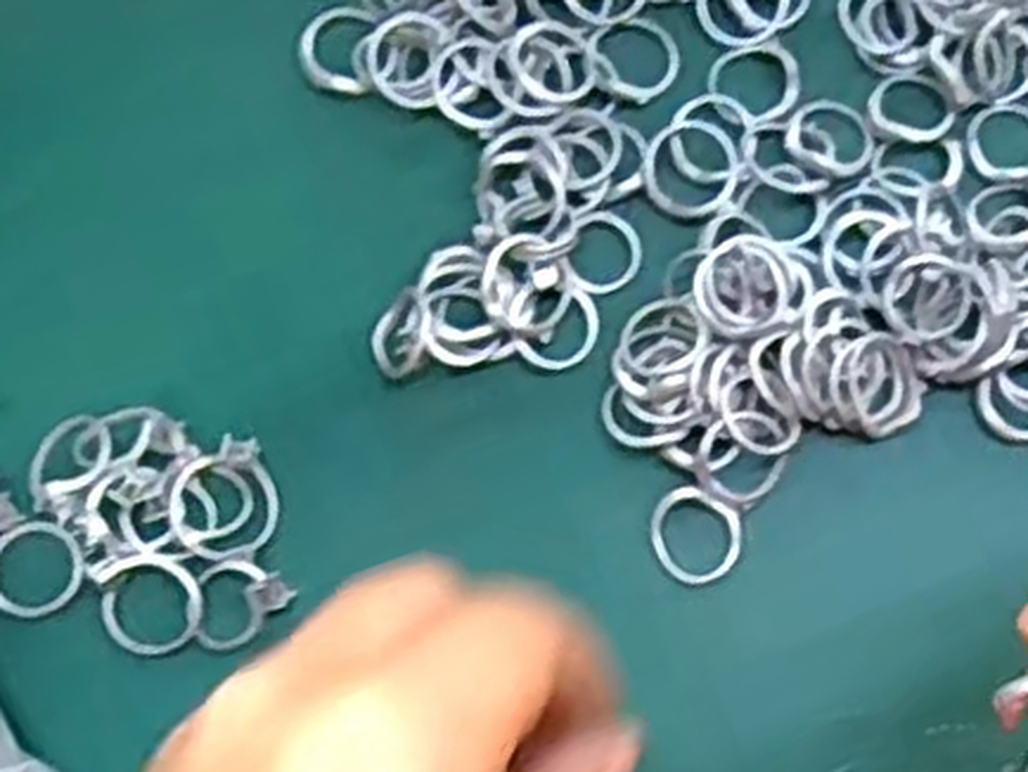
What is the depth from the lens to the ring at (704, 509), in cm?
32.1
